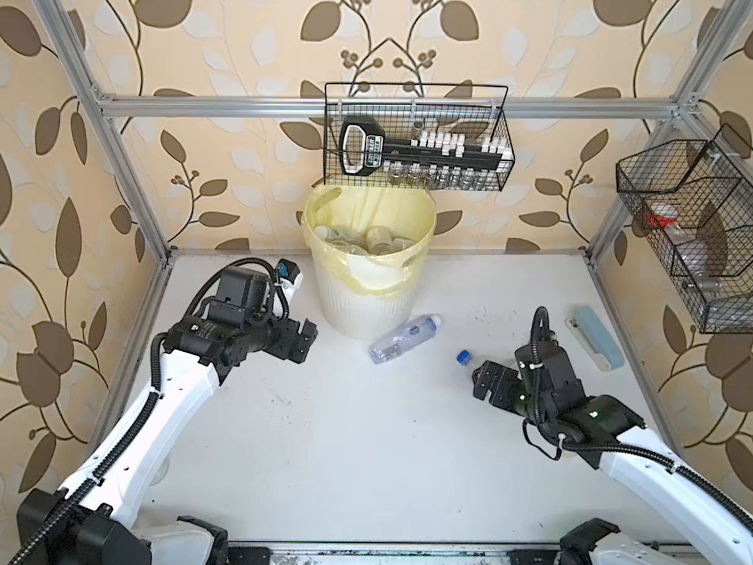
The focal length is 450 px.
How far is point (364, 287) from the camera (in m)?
0.881
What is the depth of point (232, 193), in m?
1.115
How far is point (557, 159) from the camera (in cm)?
104.0
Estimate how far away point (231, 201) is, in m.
1.130
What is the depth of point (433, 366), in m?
0.992
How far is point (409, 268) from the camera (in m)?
0.841
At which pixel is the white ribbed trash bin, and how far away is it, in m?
(363, 299), 0.895 m
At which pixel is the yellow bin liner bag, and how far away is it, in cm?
(374, 241), 98.7 cm
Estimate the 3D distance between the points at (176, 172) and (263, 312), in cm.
56.6
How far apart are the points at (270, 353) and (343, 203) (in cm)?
43.9
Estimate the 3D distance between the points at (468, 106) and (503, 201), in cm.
29.9
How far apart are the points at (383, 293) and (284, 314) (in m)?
0.274
